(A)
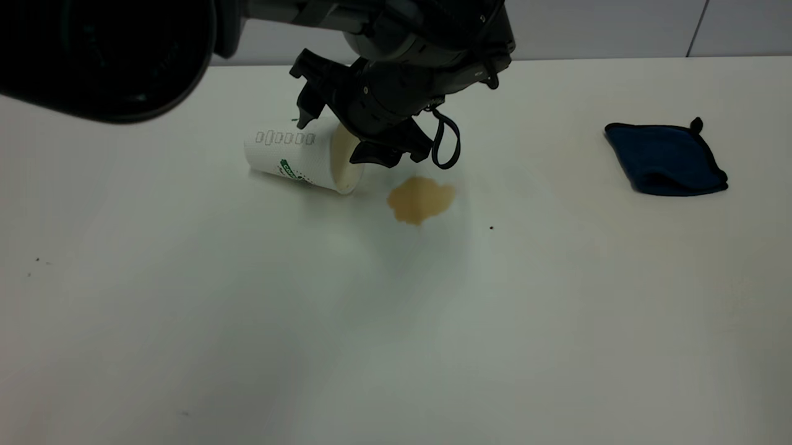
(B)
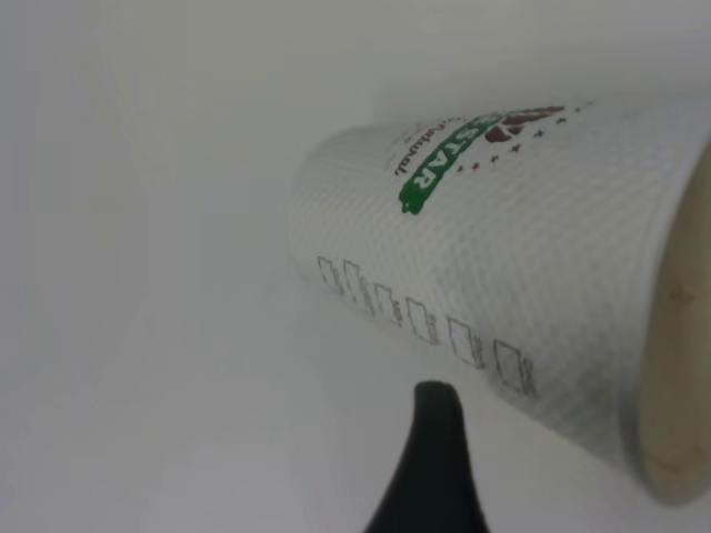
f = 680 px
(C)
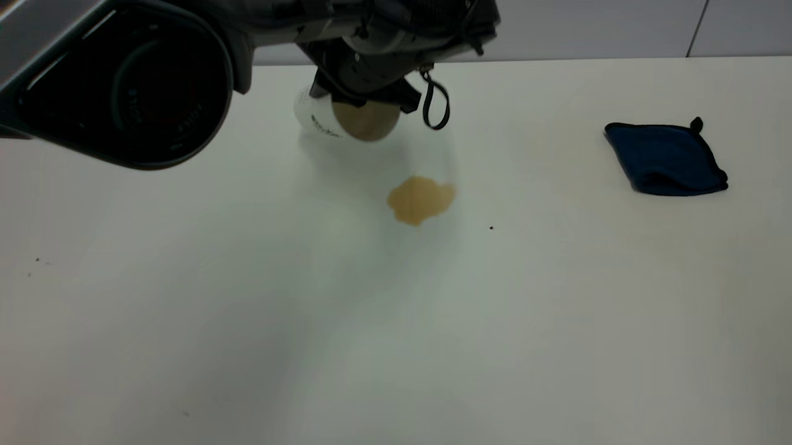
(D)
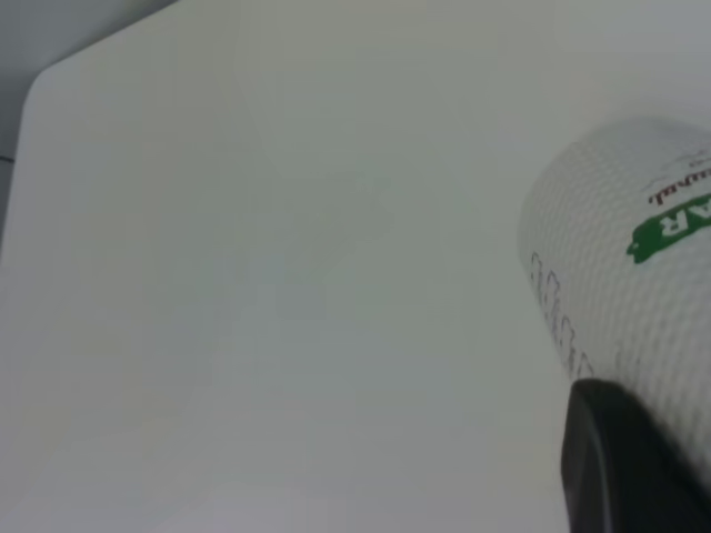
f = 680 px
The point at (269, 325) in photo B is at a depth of 0.309 m.
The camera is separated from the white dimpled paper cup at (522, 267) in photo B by 0.137 m.
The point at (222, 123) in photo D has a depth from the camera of 0.390 m.
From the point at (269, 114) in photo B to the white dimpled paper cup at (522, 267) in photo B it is 0.193 m.
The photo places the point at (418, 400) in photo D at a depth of 0.285 m.
